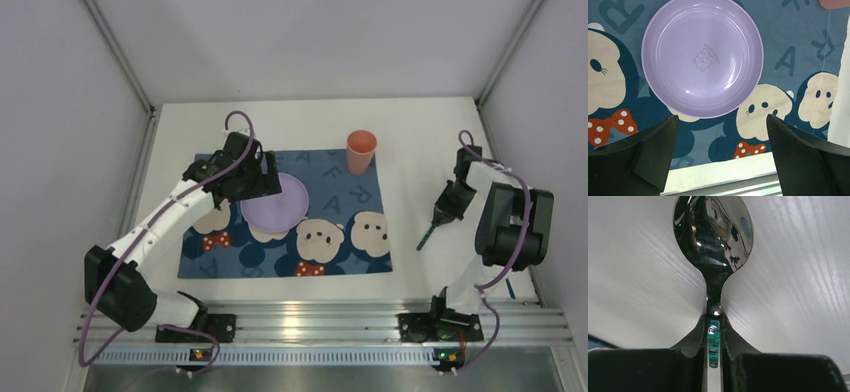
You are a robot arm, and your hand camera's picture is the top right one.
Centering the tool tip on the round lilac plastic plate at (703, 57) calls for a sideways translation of 3.4 cm to the left.
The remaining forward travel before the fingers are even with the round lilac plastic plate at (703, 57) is 15.2 cm.
